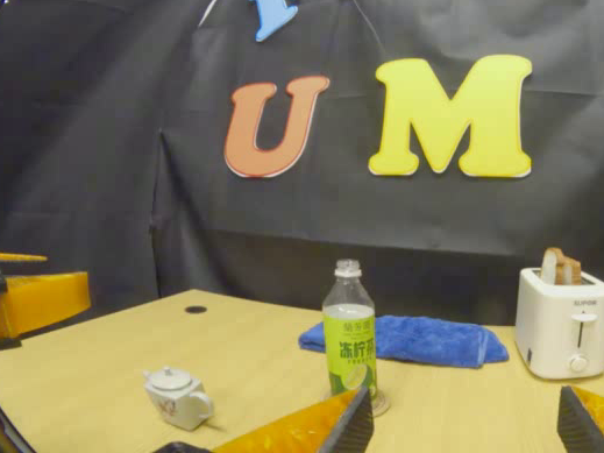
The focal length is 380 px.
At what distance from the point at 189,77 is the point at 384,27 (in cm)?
76.1

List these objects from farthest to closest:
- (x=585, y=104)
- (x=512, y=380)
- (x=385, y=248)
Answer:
(x=385, y=248)
(x=585, y=104)
(x=512, y=380)

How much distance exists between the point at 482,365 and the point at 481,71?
0.65 meters

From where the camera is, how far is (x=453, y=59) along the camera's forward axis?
68.6 cm

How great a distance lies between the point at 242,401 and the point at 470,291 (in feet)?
1.61

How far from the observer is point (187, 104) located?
47.27 inches

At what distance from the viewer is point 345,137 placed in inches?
32.71

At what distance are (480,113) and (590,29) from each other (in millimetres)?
339

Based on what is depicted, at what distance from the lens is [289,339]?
0.66 m

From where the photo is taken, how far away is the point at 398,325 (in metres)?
0.63

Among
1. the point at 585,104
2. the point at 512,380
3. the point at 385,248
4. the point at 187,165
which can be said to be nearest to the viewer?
the point at 512,380

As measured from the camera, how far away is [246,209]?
995 millimetres

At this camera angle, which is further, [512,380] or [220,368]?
[220,368]

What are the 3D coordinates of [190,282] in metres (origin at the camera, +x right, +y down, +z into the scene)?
(-0.370, 0.187, 1.138)

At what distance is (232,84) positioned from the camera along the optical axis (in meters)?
1.11

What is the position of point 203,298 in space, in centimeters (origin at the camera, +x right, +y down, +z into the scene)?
(-27.6, 20.2, 94.8)

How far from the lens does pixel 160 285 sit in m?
1.20

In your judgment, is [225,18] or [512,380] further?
[225,18]

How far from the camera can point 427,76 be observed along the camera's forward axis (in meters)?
0.72

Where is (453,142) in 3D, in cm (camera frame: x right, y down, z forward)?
(29.0, -19.2, 67.7)

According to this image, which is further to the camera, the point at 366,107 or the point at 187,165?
the point at 187,165

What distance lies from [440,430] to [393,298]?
0.43 metres

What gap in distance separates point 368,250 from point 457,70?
18.89 inches
